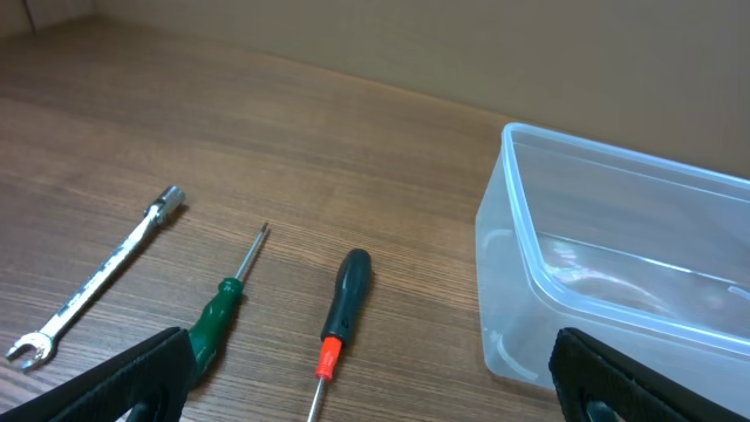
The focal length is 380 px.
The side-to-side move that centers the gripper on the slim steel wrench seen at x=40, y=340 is 18.2 centimeters left.
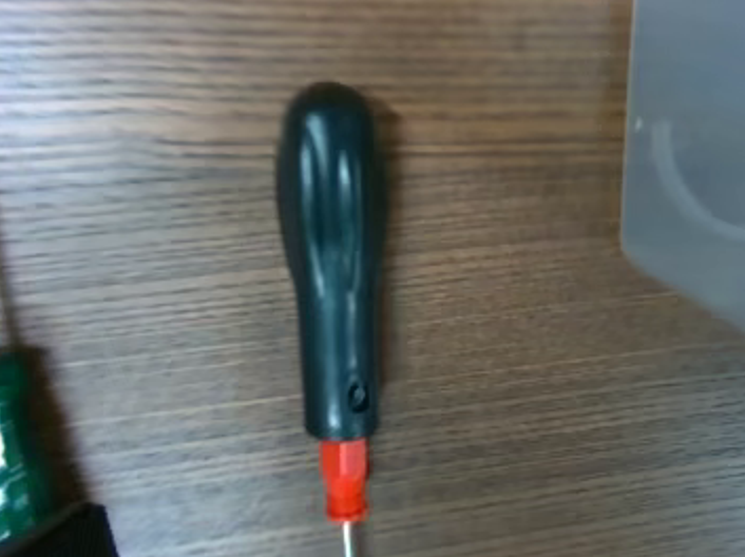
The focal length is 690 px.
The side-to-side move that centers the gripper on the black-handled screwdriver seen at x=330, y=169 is 2.2 centimeters left.
